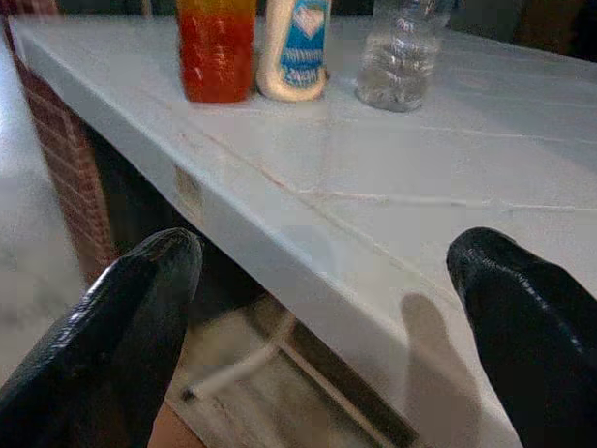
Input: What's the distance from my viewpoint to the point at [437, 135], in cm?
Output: 31.0
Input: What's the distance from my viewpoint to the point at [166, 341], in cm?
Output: 8.0
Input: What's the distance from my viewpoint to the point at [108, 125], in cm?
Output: 31.2
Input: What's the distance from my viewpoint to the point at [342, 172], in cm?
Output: 24.4
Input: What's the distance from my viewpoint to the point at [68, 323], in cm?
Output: 6.1
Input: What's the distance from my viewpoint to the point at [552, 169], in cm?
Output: 27.9
